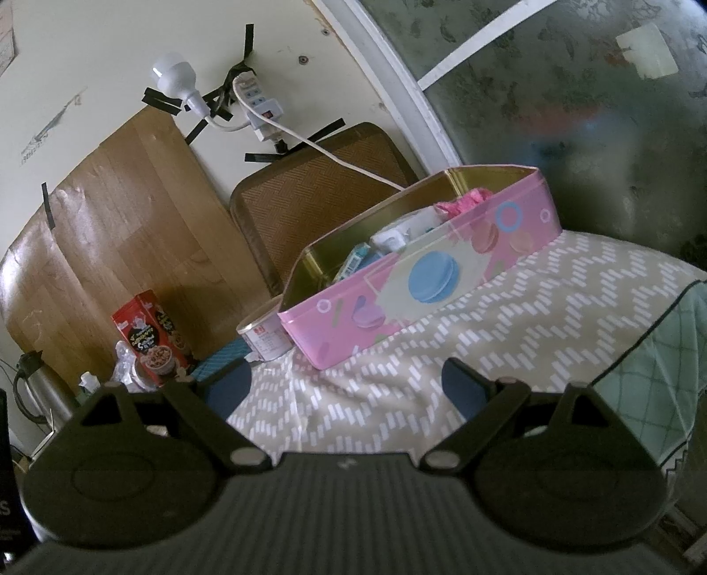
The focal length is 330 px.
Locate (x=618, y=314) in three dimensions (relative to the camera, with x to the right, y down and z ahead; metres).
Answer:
(0.178, 0.019, 0.156)

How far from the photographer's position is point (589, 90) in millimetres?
237

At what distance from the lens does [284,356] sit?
1.255 ft

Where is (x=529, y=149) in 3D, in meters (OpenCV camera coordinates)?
(0.277, -0.203, 0.403)

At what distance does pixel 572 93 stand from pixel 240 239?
0.619 m

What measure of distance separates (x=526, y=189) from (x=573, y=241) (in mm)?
66

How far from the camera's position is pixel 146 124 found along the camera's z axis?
1.786 ft

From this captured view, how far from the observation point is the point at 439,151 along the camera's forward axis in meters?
0.626

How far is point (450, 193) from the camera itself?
1.760 ft

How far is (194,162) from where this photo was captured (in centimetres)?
58.3

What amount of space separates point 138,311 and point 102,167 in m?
0.341

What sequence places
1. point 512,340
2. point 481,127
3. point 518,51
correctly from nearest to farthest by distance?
point 512,340
point 518,51
point 481,127

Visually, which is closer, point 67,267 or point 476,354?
point 476,354

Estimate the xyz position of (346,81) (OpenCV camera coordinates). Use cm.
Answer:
(0.5, -43.9, 60.7)

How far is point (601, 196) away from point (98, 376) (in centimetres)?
106.8

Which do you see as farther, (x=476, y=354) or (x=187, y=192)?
(x=187, y=192)

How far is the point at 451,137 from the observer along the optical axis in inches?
22.91

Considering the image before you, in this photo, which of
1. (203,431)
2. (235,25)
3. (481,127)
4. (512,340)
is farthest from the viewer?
(235,25)

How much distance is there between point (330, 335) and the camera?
0.293 meters

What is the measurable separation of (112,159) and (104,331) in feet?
1.307

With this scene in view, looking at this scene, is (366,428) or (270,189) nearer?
(366,428)

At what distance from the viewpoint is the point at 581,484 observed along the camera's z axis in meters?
0.039

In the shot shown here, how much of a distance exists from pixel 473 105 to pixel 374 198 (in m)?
0.263
